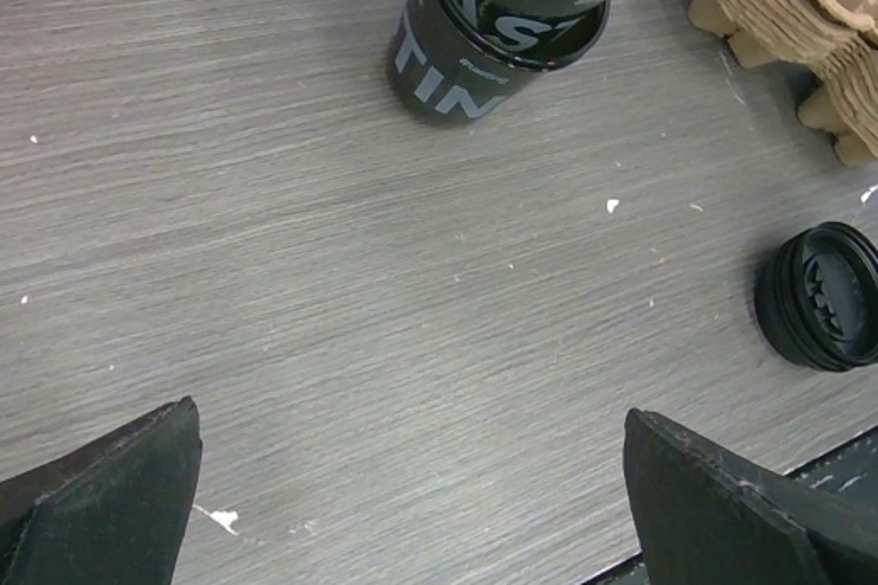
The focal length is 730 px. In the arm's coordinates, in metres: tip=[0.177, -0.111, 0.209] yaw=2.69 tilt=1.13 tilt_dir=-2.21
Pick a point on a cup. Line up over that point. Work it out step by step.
Cup: pixel (454, 74)
Going straight down, the gripper lands at: (251, 459)
Offset right in the picture ≈ 0.073 m
Offset up in the picture ≈ 0.173 m
Picture right, in the arm's axes = (cos(yaw), sin(yaw)) = (cos(2.69), sin(2.69)) = (-0.900, 0.436)
Picture up, in the arm's axes = (-sin(yaw), cos(yaw)) = (-0.436, -0.900)
Move = offset right · picture right + offset up · picture up = 0.073 · (-0.900, 0.436) + 0.173 · (-0.436, -0.900) = (-0.141, -0.124) m
New position = tip + move = (0.177, -0.111) + (-0.141, -0.124) = (0.036, -0.235) m
Distance to move = √((-0.141)² + (-0.124)²) = 0.188 m
Already lined up (within 0.02 m)? 0.188 ≥ 0.02, so no
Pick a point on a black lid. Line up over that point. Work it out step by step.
Black lid: pixel (825, 295)
Going straight down, the gripper lands at: (251, 459)
Offset right in the picture ≈ 0.340 m
Offset up in the picture ≈ 0.105 m
Picture right, in the arm's axes = (cos(yaw), sin(yaw)) = (cos(2.69), sin(2.69)) = (-0.900, 0.436)
Picture up, in the arm's axes = (-sin(yaw), cos(yaw)) = (-0.436, -0.900)
Move = offset right · picture right + offset up · picture up = 0.340 · (-0.900, 0.436) + 0.105 · (-0.436, -0.900) = (-0.352, 0.054) m
New position = tip + move = (0.177, -0.111) + (-0.352, 0.054) = (-0.175, -0.057) m
Distance to move = √((-0.352)² + 0.054²) = 0.356 m
Already lined up (within 0.02 m)? 0.356 ≥ 0.02, so no
